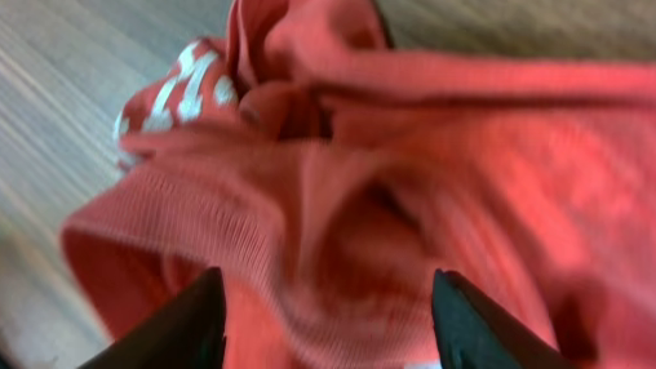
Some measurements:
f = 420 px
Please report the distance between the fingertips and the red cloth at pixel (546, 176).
approx. 7.0 cm
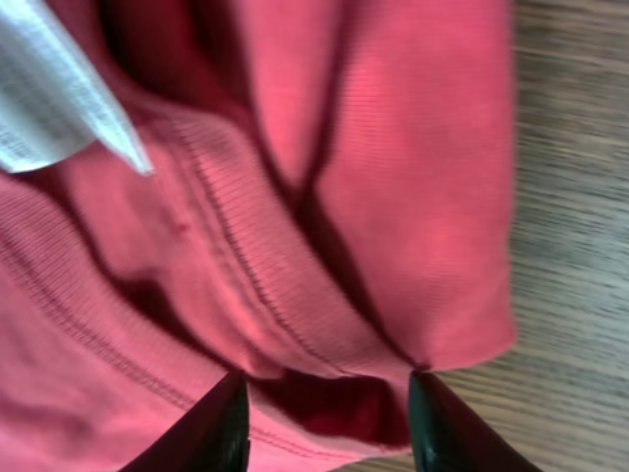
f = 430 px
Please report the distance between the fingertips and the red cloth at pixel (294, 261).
approx. 3.2 cm
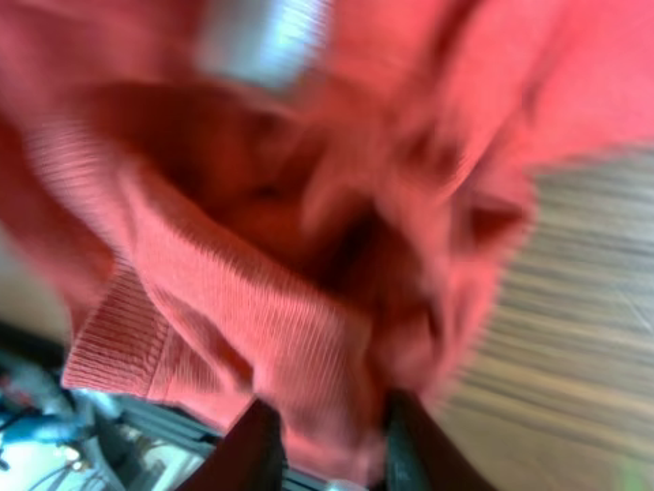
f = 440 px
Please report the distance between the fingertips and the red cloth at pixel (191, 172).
approx. 9.2 cm
